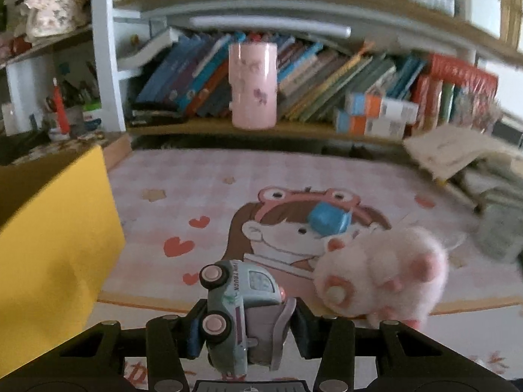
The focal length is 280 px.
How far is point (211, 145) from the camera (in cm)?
57.6
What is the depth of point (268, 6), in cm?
45.1
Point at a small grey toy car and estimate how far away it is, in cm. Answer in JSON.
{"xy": [250, 310], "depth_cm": 12.6}
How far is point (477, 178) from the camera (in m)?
0.332
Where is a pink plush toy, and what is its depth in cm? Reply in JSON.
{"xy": [390, 275], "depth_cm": 17.8}
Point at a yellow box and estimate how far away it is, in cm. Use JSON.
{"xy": [36, 235], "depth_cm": 14.7}
